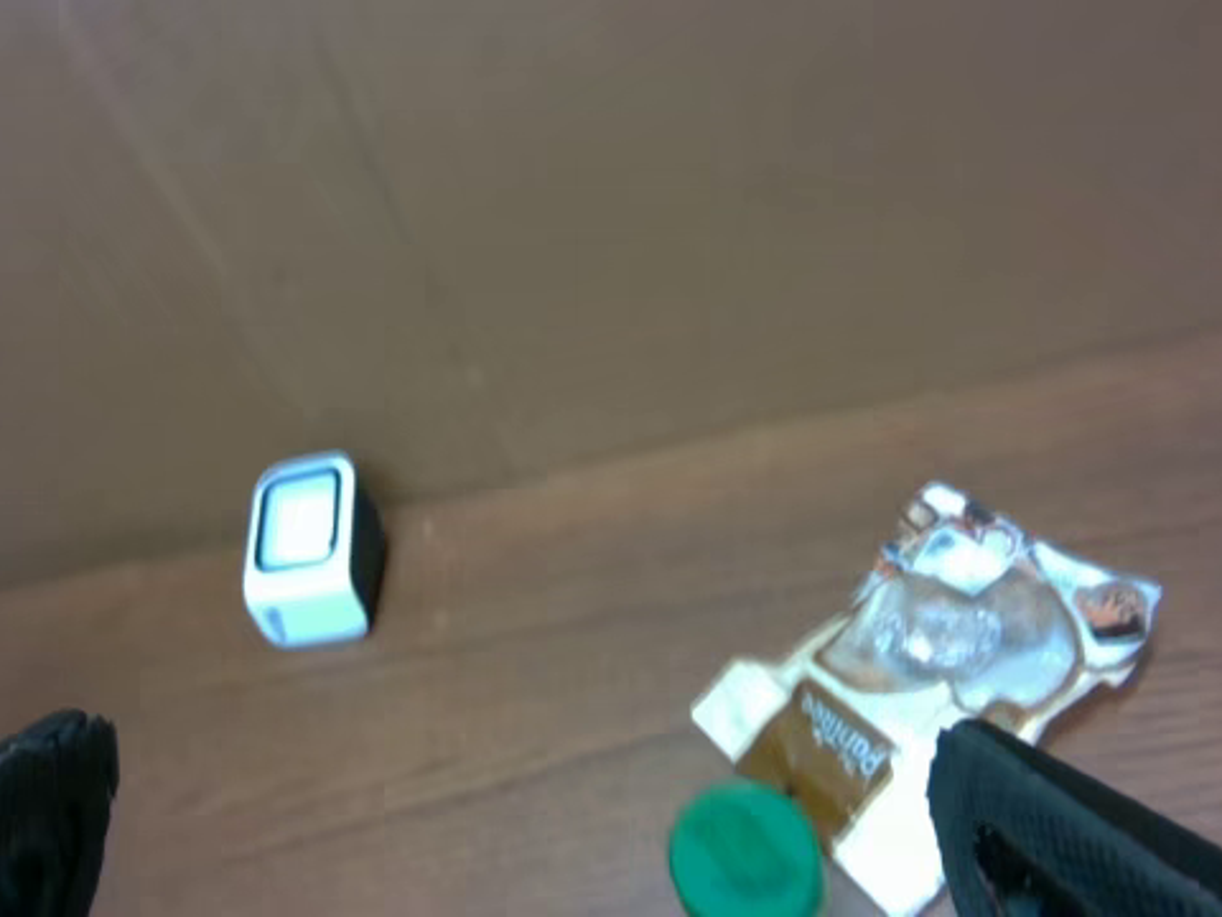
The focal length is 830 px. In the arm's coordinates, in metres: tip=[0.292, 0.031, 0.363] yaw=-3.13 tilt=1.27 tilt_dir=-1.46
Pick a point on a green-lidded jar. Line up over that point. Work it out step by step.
Green-lidded jar: pixel (747, 862)
Where the gripper would land: below the picture
Error right in the picture ≈ 0.001 m
Error up in the picture ≈ 0.095 m
Picture right, in the arm's axes = (cos(yaw), sin(yaw)) = (cos(-3.13), sin(-3.13)) = (-1.000, -0.012)
Picture up, in the arm's axes = (-sin(yaw), cos(yaw)) = (0.012, -1.000)
Move = error right × picture right + error up × picture up = 0.001 × (-1.000, -0.012) + 0.095 × (0.012, -1.000) = (0.000, -0.095) m
Goal = tip + move = (0.292, 0.031) + (0.000, -0.095) = (0.292, -0.064) m
Length of the move = √(0.000² + (-0.095)²) = 0.095 m
Lined up already (within 0.02 m)? 0.095 ≥ 0.02, so no
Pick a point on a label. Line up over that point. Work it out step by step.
Label: pixel (821, 755)
Where the gripper would land: below the picture
Error right in the picture ≈ 0.045 m
Error up in the picture ≈ 0.169 m
Picture right, in the arm's axes = (cos(yaw), sin(yaw)) = (cos(-3.13), sin(-3.13)) = (-1.000, -0.012)
Picture up, in the arm's axes = (-sin(yaw), cos(yaw)) = (0.012, -1.000)
Move = error right × picture right + error up × picture up = 0.045 × (-1.000, -0.012) + 0.169 × (0.012, -1.000) = (-0.043, -0.170) m
Goal = tip + move = (0.292, 0.031) + (-0.043, -0.170) = (0.249, -0.139) m
Length of the move = √((-0.043)² + (-0.170)²) = 0.175 m
Lined up already (within 0.02 m)? 0.175 ≥ 0.02, so no
